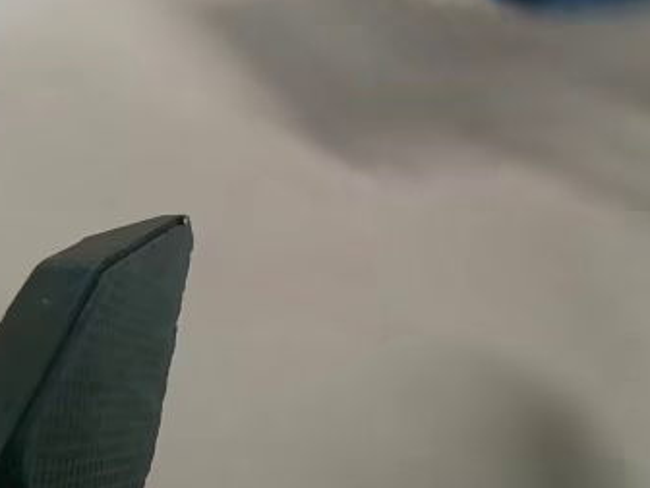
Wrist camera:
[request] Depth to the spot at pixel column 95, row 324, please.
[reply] 7.3 centimeters
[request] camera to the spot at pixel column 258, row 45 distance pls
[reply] 18.6 centimeters
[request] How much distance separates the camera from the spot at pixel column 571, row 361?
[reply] 12.1 centimeters
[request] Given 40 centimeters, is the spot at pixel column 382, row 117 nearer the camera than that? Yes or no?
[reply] Yes
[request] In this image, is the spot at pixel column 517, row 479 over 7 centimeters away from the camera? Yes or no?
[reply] Yes
